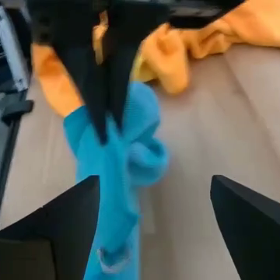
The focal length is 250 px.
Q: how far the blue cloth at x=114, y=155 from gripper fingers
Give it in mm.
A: The distance from the fingertips to the blue cloth at x=114, y=155 is 65 mm.
